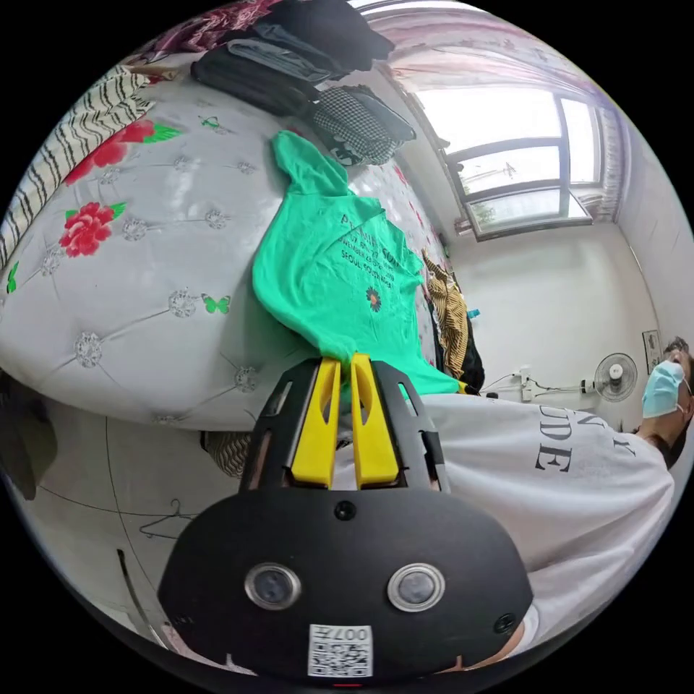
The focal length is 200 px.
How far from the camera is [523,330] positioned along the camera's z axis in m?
1.572

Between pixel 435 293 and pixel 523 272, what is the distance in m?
1.590

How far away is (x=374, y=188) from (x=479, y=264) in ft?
6.217

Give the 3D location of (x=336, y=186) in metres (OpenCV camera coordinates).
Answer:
(-0.029, -0.377, 0.373)

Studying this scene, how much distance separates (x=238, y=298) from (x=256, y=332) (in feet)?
0.172

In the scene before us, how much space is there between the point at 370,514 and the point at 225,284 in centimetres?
28.0

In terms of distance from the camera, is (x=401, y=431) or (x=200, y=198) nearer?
(x=401, y=431)

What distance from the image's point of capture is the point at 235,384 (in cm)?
22.3

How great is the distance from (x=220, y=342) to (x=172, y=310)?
6.9 centimetres

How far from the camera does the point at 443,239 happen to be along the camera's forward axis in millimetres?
2116

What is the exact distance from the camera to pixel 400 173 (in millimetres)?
1185

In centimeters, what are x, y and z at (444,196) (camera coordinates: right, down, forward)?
(95.8, -156.5, 156.3)

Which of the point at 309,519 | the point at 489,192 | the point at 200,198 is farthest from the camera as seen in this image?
the point at 489,192

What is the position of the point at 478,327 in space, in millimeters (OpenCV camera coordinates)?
(1365, -269, 1895)

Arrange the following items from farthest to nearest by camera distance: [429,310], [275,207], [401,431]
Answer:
[429,310], [275,207], [401,431]

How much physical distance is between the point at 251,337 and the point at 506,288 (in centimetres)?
241.2

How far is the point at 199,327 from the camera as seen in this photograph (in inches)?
7.70

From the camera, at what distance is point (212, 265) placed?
21.4 cm

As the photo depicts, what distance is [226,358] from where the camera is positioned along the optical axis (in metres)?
0.218

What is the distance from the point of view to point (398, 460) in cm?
6.6

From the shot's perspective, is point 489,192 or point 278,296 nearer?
point 278,296

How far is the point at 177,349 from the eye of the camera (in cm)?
17.2

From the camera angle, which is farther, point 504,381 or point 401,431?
point 504,381
